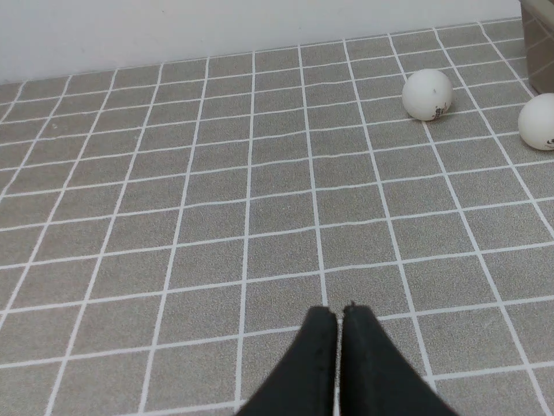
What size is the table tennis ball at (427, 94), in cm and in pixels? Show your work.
Physical size ≈ 4.1 cm
Opposite edges: (427, 69), (427, 120)
Size in pixels = 120 - 69 = 51 px
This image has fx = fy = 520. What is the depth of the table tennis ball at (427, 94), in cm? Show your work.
Distance from the camera = focal length * physical size / size in pixels = 520 * 4.1 / 51 = 41.8 cm
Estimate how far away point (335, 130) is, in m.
0.427
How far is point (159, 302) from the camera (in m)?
0.304
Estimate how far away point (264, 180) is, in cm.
38.4
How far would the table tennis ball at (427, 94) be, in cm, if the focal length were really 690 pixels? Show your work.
Distance from the camera = focal length * physical size / size in pixels = 690 * 4.1 / 51 = 55.5 cm
